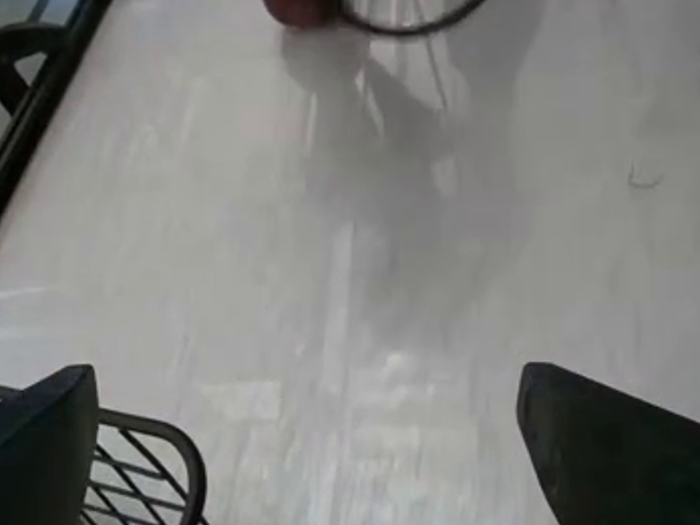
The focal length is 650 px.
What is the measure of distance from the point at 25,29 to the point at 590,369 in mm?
523

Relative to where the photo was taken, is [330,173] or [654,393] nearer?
[654,393]

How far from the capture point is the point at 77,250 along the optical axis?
0.425 m

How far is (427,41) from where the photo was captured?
0.469 metres

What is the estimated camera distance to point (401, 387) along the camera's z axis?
1.047ft

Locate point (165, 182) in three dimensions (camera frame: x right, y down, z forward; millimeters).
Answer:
(-129, -56, 445)

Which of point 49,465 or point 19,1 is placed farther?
point 19,1

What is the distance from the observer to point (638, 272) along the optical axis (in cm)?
33.0

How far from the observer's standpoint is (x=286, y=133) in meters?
0.446

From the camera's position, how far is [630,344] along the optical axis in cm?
31.0

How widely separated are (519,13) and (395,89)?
0.099 metres

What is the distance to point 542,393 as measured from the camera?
105mm

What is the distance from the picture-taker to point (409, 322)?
1.114 ft

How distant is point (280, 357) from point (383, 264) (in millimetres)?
76

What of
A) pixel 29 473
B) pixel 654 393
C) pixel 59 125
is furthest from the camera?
pixel 59 125

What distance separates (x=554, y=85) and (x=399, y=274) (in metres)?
0.158

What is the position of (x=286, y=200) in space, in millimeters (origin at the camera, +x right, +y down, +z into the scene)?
(-41, -39, 409)

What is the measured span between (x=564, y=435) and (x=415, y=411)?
0.217 metres

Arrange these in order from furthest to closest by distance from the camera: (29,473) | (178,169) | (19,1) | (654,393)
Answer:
(19,1), (178,169), (654,393), (29,473)

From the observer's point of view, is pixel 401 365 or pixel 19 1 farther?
pixel 19 1

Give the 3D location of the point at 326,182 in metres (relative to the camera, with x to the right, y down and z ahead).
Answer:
(-0.016, -0.050, 0.411)

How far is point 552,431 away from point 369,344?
0.775 ft

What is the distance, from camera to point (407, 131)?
16.57 inches
